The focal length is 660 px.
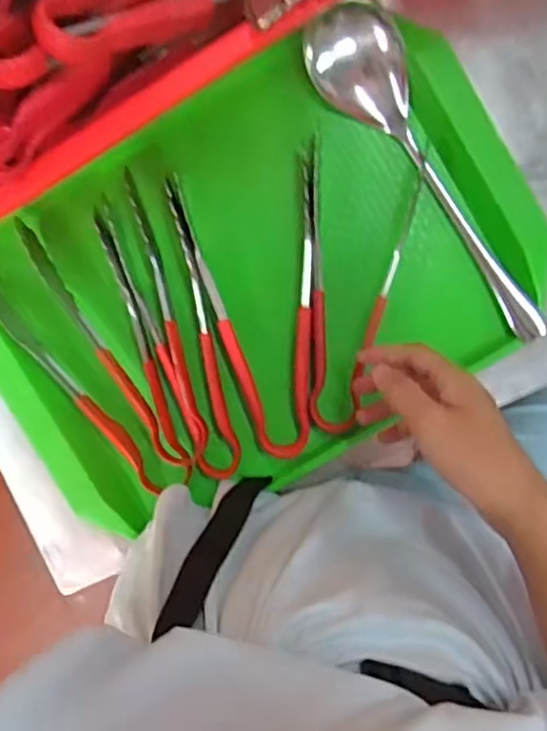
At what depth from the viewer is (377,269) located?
0.534m

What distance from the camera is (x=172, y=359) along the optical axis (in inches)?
20.26

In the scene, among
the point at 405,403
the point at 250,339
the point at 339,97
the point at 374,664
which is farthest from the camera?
the point at 250,339

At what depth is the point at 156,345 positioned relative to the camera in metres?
0.512

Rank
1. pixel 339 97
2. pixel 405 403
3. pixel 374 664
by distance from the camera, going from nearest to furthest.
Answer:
pixel 374 664, pixel 405 403, pixel 339 97

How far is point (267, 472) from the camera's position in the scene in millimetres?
526

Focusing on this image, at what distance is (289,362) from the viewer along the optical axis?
52.1 centimetres

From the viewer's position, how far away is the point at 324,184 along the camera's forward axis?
1.736 feet

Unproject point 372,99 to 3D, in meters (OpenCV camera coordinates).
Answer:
(0.072, -0.193, 0.481)

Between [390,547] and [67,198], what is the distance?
1.179 ft

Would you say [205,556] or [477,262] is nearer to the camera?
[205,556]

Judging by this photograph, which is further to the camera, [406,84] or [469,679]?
[406,84]

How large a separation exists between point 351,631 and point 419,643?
0.037 meters

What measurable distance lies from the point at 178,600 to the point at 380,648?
0.116 m

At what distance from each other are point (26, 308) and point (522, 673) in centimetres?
44.2

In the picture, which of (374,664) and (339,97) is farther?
(339,97)

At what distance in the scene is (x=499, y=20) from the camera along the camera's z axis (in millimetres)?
509

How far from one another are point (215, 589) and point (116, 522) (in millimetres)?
167

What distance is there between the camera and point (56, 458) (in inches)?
20.27

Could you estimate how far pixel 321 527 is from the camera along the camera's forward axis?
0.429 m

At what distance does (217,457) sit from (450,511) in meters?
0.186

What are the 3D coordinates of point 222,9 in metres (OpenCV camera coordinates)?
(-0.034, -0.231, 0.433)

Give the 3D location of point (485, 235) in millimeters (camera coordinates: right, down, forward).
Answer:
(165, -101, 515)
